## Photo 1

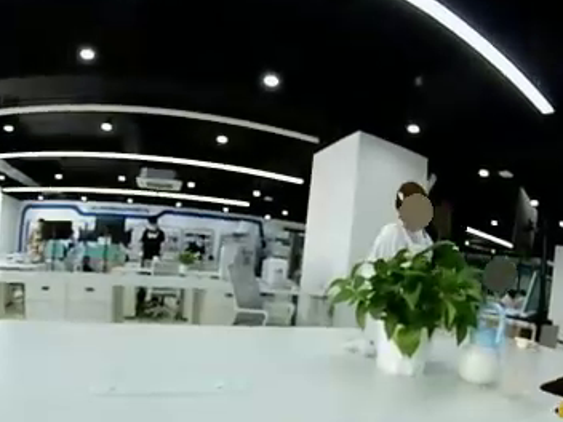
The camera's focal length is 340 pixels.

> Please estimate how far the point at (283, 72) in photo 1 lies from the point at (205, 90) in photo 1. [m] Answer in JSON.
{"result_m": 0.85}
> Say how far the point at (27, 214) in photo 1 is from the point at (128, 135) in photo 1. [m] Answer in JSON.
{"result_m": 2.65}
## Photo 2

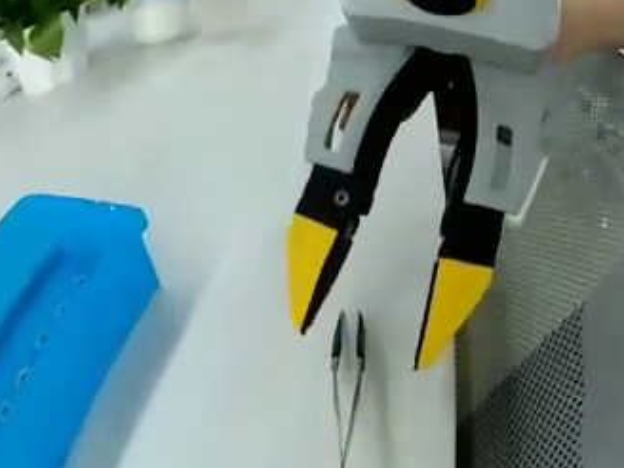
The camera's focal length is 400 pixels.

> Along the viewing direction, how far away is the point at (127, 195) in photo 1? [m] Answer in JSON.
{"result_m": 5.18}
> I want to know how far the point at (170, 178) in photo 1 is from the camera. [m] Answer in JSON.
{"result_m": 5.25}
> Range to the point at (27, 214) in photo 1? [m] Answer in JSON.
{"result_m": 4.85}
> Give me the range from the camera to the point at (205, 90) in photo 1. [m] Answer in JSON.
{"result_m": 3.26}
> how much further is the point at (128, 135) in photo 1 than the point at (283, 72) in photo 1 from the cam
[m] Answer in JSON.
{"result_m": 1.38}
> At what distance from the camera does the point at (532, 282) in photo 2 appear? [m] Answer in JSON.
{"result_m": 0.23}
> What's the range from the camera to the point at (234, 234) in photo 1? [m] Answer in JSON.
{"result_m": 5.23}
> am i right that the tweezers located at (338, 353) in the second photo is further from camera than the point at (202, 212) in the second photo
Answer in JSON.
{"result": false}
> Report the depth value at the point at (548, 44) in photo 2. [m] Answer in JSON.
{"result_m": 0.11}
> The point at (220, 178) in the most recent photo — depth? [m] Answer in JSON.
{"result_m": 0.32}
